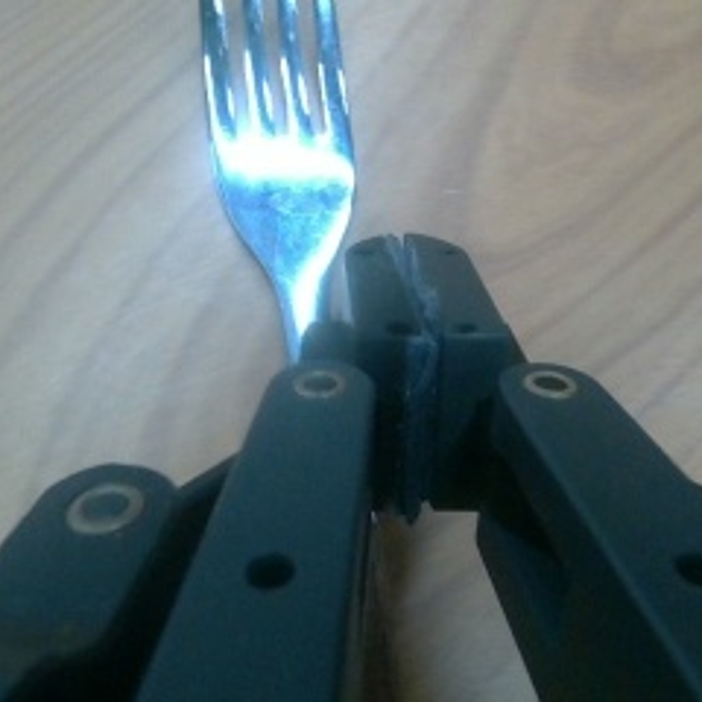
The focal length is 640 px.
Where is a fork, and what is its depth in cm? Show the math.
Location: (282, 176)
Edges: (215, 178), (352, 167)
Size in the image = sqrt((352 - 215)^2 + (178 - 167)^2) = 137 px
True size ≈ 2.4 cm
Distance = focal length * true size / size in the image = 640 * 2.4 / 137 = 11.2 cm
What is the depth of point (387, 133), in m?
0.11
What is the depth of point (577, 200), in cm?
11.8
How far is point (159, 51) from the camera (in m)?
0.11
